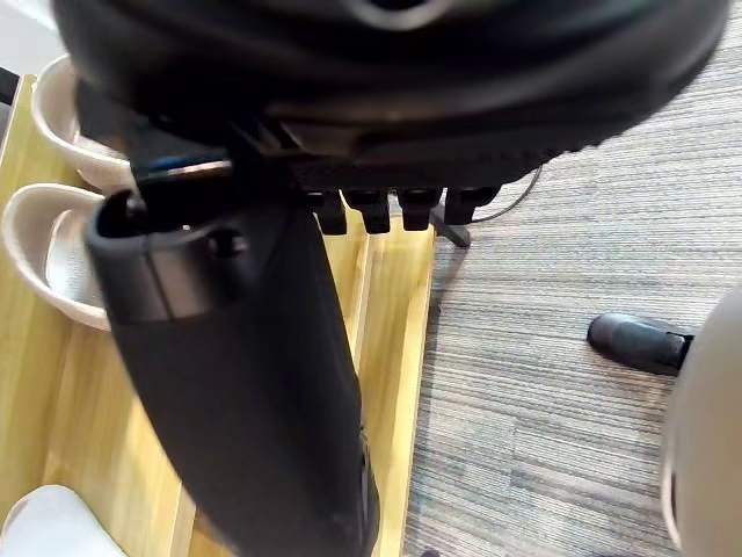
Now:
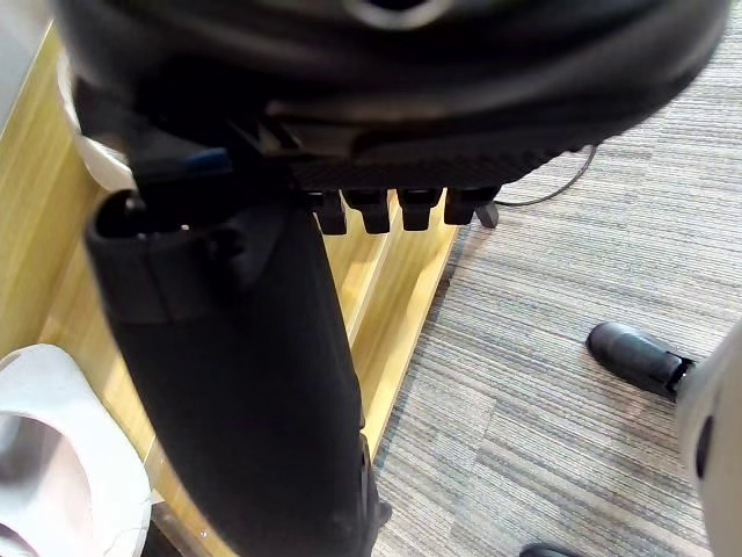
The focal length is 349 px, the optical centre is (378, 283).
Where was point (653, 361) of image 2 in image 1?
[656, 344]
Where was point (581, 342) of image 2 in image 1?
[582, 340]
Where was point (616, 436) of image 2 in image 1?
[643, 428]
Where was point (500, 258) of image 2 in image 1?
[482, 274]
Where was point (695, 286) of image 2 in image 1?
[677, 259]
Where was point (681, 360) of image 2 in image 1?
[683, 338]
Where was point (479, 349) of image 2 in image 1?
[485, 369]
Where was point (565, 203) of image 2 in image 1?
[529, 208]
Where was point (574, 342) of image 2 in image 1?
[576, 341]
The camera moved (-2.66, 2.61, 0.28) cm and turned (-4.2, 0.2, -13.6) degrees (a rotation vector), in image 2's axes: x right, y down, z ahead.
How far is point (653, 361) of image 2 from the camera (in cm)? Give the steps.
Same point in image 1: (656, 344)
Lens distortion: small
Corrected for the turn = (656, 344) rotated by (4.2, -0.2, 13.6) degrees = (631, 380)
Parallax in x = 631 - 653 = -22 px
Pixels from centre = 631 - 378 = 253 px
Depth = (focal length · move right - pixels from centre · move ahead) / parallax = (349 · (-2.66) - 253 · 0.28) / (-22) = (-928.34 - 70.84) / (-22) = -999.18 / (-22) = 45.4 cm
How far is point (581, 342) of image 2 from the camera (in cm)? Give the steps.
Same point in image 1: (582, 340)
Lens distortion: small
Corrected for the turn = (582, 340) rotated by (4.2, -0.2, 13.6) degrees = (562, 359)
Parallax in x = 562 - 581 = -19 px
Pixels from centre = 562 - 378 = 184 px
Depth = (focal length · move right - pixels from centre · move ahead) / parallax = (349 · (-2.66) - 184 · 0.28) / (-19) = (-928.34 - 51.52) / (-19) = -979.86 / (-19) = 51.6 cm
